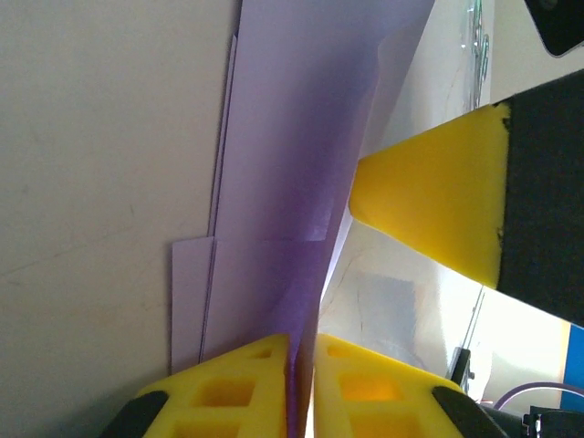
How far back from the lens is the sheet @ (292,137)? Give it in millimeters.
103 millimeters.
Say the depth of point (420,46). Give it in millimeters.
206 millimeters.
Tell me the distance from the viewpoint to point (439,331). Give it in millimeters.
317 millimeters.
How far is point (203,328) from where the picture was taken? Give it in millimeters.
82 millimeters.
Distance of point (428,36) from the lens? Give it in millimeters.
219 millimeters.
